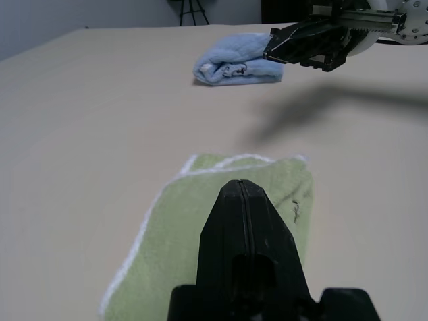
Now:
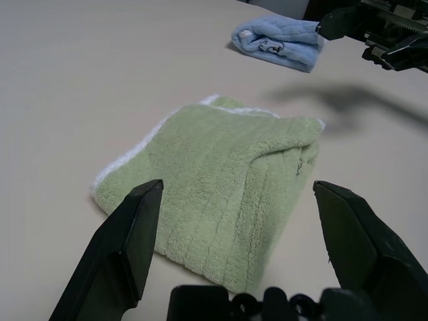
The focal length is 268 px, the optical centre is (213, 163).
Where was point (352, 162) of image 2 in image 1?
[352, 176]
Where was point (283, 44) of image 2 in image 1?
[245, 64]
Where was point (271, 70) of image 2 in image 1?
[242, 94]
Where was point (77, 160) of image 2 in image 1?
[78, 287]
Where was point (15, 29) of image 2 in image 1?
out of view
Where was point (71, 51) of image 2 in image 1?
[48, 154]
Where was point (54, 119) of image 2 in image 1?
[47, 244]
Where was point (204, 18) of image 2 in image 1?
[164, 60]
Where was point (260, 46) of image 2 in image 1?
[224, 74]
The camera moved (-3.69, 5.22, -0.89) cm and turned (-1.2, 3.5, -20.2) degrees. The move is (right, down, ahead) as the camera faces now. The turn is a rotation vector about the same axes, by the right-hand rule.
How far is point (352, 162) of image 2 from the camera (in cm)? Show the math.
In image 1: (352, 176)
Lens distortion: small
With the camera's turn undone = (352, 176) rotated by (1.2, -3.5, 20.2) degrees = (320, 213)
Parallax in y = 213 - 162 = 51 px
Pixels from centre = 213 - 163 = 50 px
Depth = (focal length * move down - pixels from centre * move ahead) / parallax = (268 * 5.22 - 50 * (-0.89)) / 51 = (1398.96 - (-44.5)) / 51 = 1443.46 / 51 = 28.3 cm
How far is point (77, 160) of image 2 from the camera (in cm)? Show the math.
In image 1: (78, 287)
Lens distortion: small
With the camera's turn undone = (78, 287) rotated by (1.2, -3.5, 20.2) degrees = (23, 226)
Parallax in y = 226 - 160 = 66 px
Pixels from centre = 226 - 163 = 63 px
Depth = (focal length * move down - pixels from centre * move ahead) / parallax = (268 * 5.22 - 63 * (-0.89)) / 66 = (1398.96 - (-56.07)) / 66 = 1455.03 / 66 = 22.0 cm
